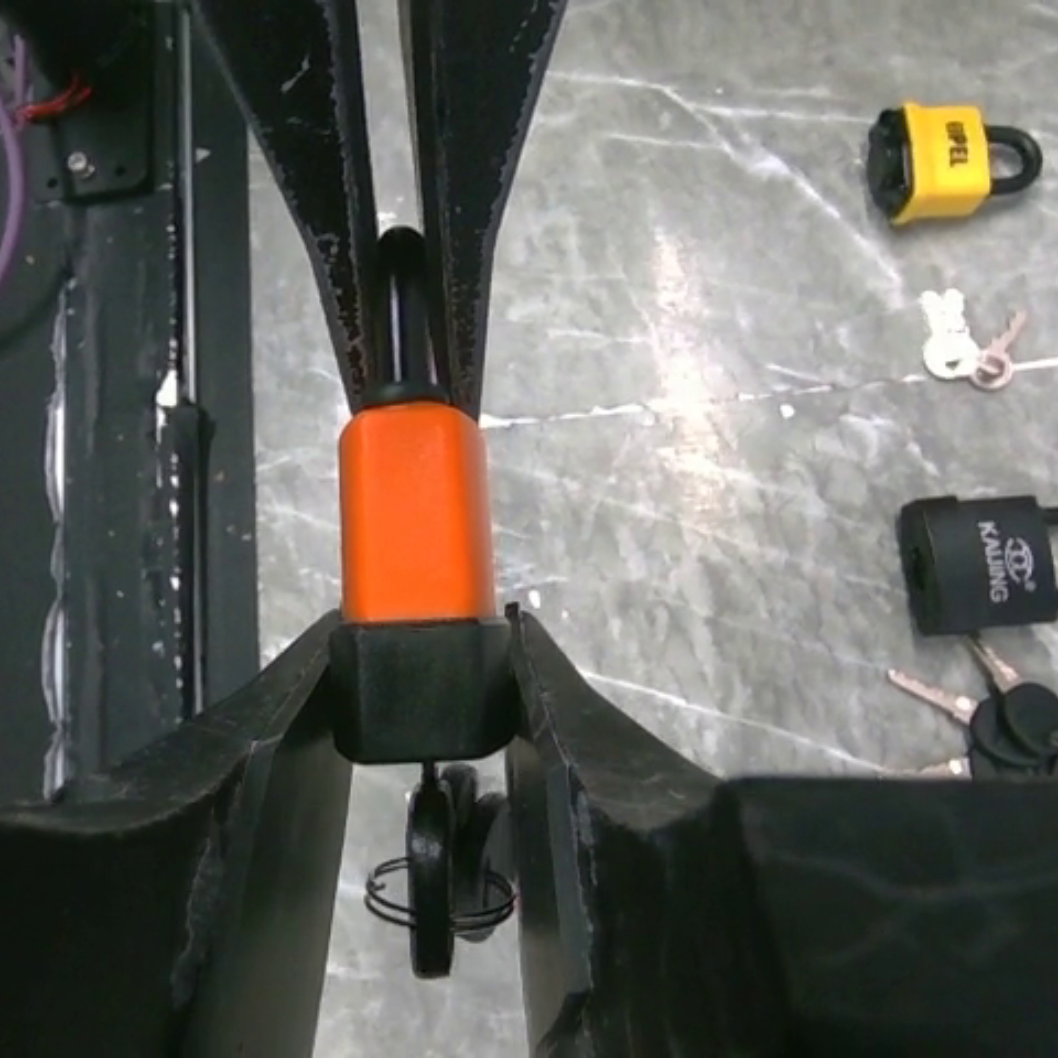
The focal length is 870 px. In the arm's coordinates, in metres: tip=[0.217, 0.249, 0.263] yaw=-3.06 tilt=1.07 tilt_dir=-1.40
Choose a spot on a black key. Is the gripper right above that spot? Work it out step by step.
Black key: at (448, 871)
Going straight down, the gripper lands at: (428, 631)
Error right in the image ≈ 0.007 m
Error up in the image ≈ -0.035 m
Image right, in the arm's axes = (cos(yaw), sin(yaw)) = (cos(-3.06), sin(-3.06)) = (-0.997, -0.082)
Image up, in the arm's axes = (-sin(yaw), cos(yaw)) = (0.082, -0.997)
Move = error right * image right + error up * image up = 0.007 * (-0.997, -0.082) + (-0.035) * (0.082, -0.997) = (-0.010, 0.034) m
Target = tip + move = (0.217, 0.249) + (-0.010, 0.034) = (0.207, 0.283) m
Distance to move = sqrt((-0.010)^2 + 0.034^2) = 0.035 m
Lined up (within 0.02 m)? 0.035 >= 0.02, so no
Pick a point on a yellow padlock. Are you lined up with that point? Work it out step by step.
Yellow padlock: at (948, 159)
Going straight down, the gripper lands at: (428, 631)
Error right in the image ≈ 0.182 m
Error up in the image ≈ 0.215 m
Image right, in the arm's axes = (cos(yaw), sin(yaw)) = (cos(-3.06), sin(-3.06)) = (-0.997, -0.082)
Image up, in the arm's axes = (-sin(yaw), cos(yaw)) = (0.082, -0.997)
Move = error right * image right + error up * image up = 0.182 * (-0.997, -0.082) + 0.215 * (0.082, -0.997) = (-0.164, -0.229) m
Target = tip + move = (0.217, 0.249) + (-0.164, -0.229) = (0.053, 0.020) m
Distance to move = sqrt((-0.164)^2 + (-0.229)^2) = 0.282 m
Lined up (within 0.02 m)? 0.282 >= 0.02, so no
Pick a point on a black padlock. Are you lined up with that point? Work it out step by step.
Black padlock: at (1012, 563)
Going straight down, the gripper lands at: (428, 631)
Error right in the image ≈ 0.191 m
Error up in the image ≈ 0.040 m
Image right, in the arm's axes = (cos(yaw), sin(yaw)) = (cos(-3.06), sin(-3.06)) = (-0.997, -0.082)
Image up, in the arm's axes = (-sin(yaw), cos(yaw)) = (0.082, -0.997)
Move = error right * image right + error up * image up = 0.191 * (-0.997, -0.082) + 0.040 * (0.082, -0.997) = (-0.187, -0.056) m
Target = tip + move = (0.217, 0.249) + (-0.187, -0.056) = (0.030, 0.193) m
Distance to move = sqrt((-0.187)^2 + (-0.056)^2) = 0.195 m
Lined up (within 0.02 m)? 0.195 >= 0.02, so no
